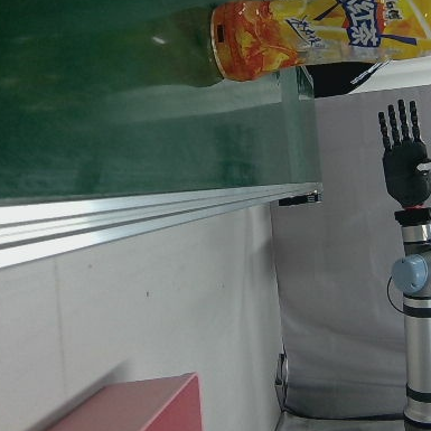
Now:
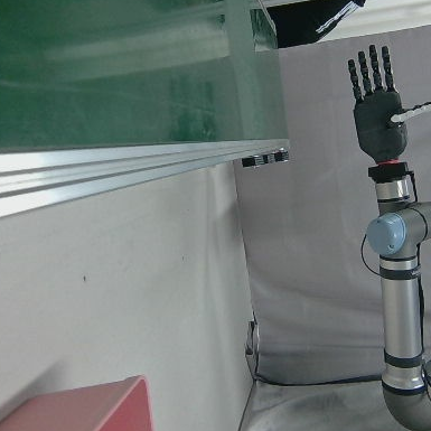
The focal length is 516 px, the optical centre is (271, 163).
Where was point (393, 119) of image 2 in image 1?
[419, 167]
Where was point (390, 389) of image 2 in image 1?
[411, 422]
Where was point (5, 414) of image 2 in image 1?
[89, 395]
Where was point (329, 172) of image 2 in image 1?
[359, 215]
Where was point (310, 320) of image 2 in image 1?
[337, 356]
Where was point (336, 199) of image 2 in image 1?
[365, 240]
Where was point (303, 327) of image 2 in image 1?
[331, 362]
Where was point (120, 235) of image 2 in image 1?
[175, 260]
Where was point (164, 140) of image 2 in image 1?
[232, 185]
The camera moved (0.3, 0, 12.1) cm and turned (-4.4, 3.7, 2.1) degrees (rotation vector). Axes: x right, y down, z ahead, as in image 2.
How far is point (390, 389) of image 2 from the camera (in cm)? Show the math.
Match in image 1: (411, 422)
Lens distortion: small
With the camera's turn undone = (411, 422) rotated by (4.4, -3.7, -2.1) degrees = (380, 366)
Disparity in y = 366 - 389 = -23 px
Pixels from centre = 366 - 163 = 203 px
Depth = (focal length · move down - pixels from centre · move ahead) / disparity = (516 · 0 - 203 · 12.1) / (-23) = (0 - 2456.3) / (-23) = -2456.3 / (-23) = 106.8 cm
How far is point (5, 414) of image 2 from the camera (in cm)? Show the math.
Match in image 1: (89, 395)
Lens distortion: small
With the camera's turn undone = (89, 395) rotated by (4.4, -3.7, -2.1) degrees = (65, 361)
Disparity in x = 65 - 5 = 60 px
Pixels from centre = 65 - 271 = -206 px
Depth = (focal length · move right - pixels from centre · move ahead) / disparity = (516 · 0.3 - (-206) · 12.1) / 60 = (154.8 - (-2492.6)) / 60 = 2647.4 / 60 = 44.1 cm
